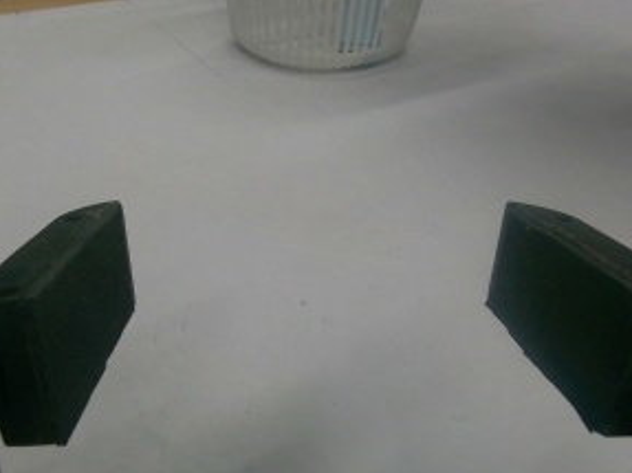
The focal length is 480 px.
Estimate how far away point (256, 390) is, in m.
0.145
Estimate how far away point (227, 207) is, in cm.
20.4
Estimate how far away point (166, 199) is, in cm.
20.5
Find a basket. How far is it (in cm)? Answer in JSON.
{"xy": [322, 31], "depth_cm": 28.0}
